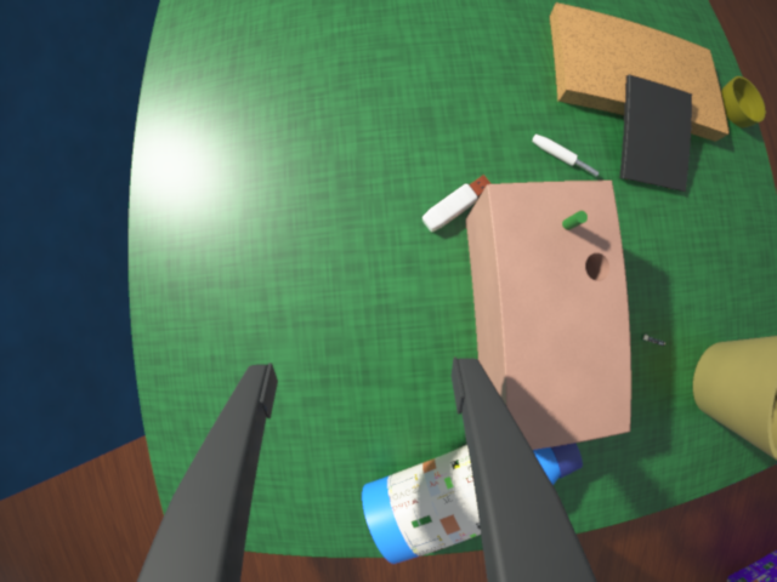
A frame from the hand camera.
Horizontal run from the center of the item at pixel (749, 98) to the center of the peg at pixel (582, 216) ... 24.1 cm
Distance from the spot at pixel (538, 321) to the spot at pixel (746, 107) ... 29.6 cm
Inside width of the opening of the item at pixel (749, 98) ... 3.8 cm
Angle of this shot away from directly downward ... 4°
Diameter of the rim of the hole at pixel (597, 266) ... 1.2 cm
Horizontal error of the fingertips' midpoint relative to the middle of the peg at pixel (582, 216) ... 10.2 cm
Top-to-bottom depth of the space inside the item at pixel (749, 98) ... 1.7 cm
